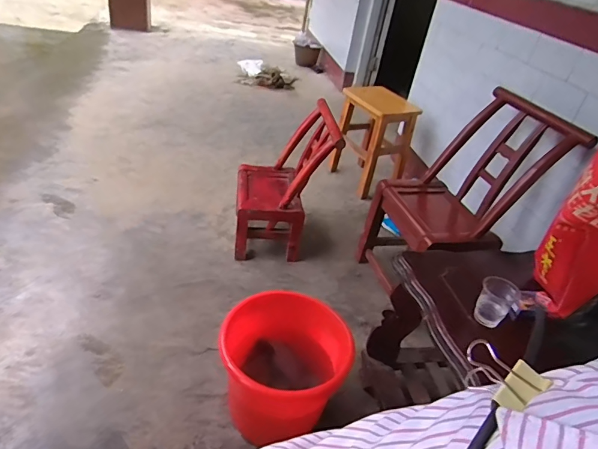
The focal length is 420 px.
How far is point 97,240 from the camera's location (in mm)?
1598

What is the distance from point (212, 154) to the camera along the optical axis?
6.627ft

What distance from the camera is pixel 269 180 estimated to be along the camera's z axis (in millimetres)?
1577

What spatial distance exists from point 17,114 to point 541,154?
100.55 inches

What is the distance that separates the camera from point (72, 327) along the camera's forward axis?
1.221 meters

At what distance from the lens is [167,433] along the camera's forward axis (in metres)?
1.005

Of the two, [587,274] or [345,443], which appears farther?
[587,274]

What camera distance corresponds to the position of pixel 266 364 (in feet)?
3.443

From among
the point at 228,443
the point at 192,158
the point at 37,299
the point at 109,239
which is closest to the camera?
the point at 228,443

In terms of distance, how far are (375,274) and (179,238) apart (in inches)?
30.91

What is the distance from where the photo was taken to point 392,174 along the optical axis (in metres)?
2.006

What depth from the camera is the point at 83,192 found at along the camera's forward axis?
1.766m

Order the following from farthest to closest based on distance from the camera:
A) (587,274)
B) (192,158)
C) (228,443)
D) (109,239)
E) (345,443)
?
(192,158) > (109,239) > (228,443) > (587,274) > (345,443)

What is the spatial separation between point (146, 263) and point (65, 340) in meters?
0.395

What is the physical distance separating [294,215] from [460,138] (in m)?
0.631

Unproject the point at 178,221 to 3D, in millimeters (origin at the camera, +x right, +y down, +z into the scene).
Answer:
(-498, -11, 1751)

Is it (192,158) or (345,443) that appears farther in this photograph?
(192,158)

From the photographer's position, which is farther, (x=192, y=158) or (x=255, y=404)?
(x=192, y=158)

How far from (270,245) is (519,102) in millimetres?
938

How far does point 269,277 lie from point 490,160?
80.1 centimetres

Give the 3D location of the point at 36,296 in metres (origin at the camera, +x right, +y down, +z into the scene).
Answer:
(-0.814, 0.222, 1.314)

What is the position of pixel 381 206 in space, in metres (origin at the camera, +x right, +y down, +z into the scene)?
(0.274, -0.061, 1.406)

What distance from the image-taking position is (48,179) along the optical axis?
1.800 m
